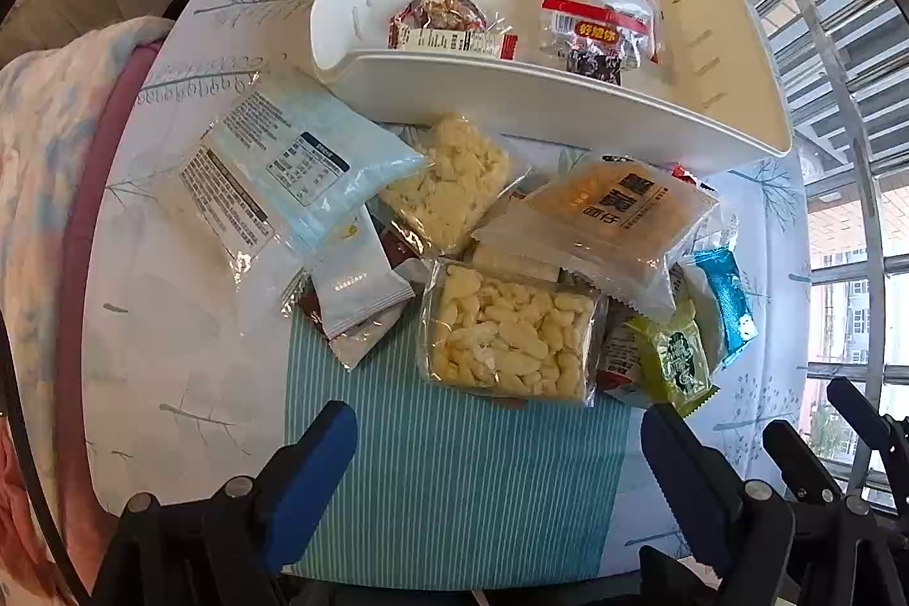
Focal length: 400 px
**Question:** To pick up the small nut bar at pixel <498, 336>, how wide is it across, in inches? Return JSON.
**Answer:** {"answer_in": 2.7}

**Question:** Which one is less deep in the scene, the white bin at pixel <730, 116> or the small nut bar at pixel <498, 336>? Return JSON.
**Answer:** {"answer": "small nut bar"}

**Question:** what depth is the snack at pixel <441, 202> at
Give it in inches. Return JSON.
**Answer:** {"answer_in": 9.8}

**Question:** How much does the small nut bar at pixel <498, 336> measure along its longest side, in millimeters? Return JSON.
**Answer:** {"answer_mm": 101}

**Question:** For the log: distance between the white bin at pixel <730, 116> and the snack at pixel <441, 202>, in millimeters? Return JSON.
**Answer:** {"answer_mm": 260}

